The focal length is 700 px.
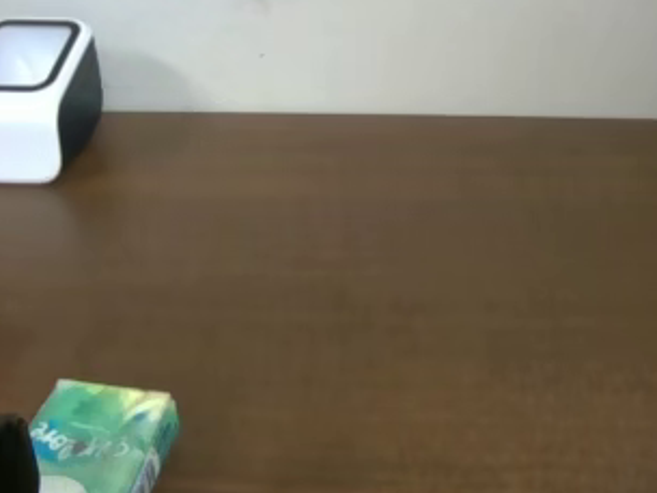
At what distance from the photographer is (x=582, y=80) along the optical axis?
60.4cm

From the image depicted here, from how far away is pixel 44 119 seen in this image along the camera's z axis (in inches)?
19.32

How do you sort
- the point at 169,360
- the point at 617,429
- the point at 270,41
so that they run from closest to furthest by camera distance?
the point at 617,429
the point at 169,360
the point at 270,41

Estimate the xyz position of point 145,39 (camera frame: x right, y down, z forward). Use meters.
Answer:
(-0.158, -0.179, 0.603)

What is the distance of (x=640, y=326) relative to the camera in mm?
377

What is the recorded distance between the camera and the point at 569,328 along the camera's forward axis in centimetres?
37.6

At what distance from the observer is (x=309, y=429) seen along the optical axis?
32.3 cm

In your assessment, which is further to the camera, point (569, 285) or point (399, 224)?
point (399, 224)

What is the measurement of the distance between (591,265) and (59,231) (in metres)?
0.342

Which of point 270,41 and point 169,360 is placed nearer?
point 169,360

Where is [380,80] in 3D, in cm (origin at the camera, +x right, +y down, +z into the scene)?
(4.7, -14.8, 61.3)

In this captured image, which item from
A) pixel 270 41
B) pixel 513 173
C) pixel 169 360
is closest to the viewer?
pixel 169 360

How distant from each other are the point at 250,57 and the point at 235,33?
0.024m

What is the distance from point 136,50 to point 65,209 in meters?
0.187

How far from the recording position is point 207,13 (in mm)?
588

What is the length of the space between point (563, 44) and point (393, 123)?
16.3 cm

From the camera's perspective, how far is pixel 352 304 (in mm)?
399

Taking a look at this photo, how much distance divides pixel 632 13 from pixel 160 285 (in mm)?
445

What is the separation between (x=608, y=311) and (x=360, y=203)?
0.184m

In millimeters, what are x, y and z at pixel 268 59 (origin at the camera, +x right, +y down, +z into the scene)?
(-52, -165, 607)

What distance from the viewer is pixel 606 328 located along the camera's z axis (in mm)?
376

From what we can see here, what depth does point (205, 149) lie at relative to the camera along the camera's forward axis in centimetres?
57.2

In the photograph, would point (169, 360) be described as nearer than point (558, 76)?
Yes
